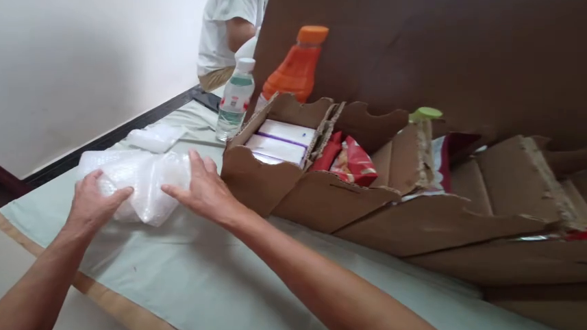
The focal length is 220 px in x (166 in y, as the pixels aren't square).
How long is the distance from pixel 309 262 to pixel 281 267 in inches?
1.18

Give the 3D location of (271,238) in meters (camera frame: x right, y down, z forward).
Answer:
(-0.018, 0.100, 0.229)

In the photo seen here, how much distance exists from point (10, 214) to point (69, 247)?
25.6 centimetres

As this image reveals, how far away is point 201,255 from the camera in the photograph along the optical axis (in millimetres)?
303

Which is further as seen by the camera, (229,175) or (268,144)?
(268,144)

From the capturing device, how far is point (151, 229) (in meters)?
0.300

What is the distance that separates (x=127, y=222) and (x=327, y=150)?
1.277ft

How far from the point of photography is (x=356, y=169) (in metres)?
0.450

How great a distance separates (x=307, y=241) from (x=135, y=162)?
0.355m

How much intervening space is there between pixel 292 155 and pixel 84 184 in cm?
33.3

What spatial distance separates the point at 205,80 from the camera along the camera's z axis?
3.631ft

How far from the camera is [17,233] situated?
202mm

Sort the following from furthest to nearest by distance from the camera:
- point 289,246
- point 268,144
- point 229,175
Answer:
point 268,144 > point 229,175 > point 289,246

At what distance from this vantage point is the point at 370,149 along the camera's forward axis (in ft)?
1.640

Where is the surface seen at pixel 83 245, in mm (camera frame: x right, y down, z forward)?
(-249, 130, 182)

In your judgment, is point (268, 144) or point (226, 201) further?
point (268, 144)

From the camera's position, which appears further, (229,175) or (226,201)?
(229,175)

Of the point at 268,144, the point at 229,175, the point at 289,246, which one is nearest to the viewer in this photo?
the point at 289,246

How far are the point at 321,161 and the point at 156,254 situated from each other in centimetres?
33.9

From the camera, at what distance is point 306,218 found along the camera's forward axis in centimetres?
41.2

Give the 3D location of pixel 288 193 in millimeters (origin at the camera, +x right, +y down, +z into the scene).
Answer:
(-6, 57, 353)

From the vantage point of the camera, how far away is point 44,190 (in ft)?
0.910

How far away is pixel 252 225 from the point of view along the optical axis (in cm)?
23.4
